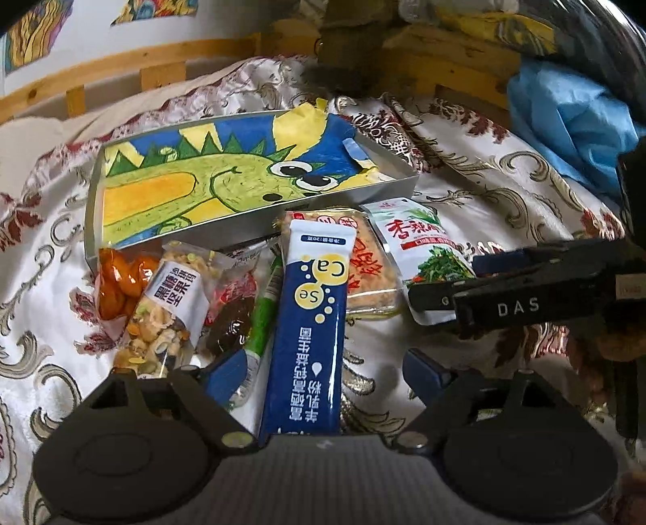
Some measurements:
Input: How far does the camera sit from pixel <580, 285>? No need to be exact.
Output: 10 cm.
Input: Find which of pixel <105, 302> and pixel <422, 427> lies farther from the camera.
Output: Pixel <105, 302>.
Input: What distance is there between pixel <389, 177> and pixel <422, 427>? No need to be exact.
Output: 36 cm.
Input: the depth at pixel <93, 315>? No need to be exact.
Output: 19 cm.
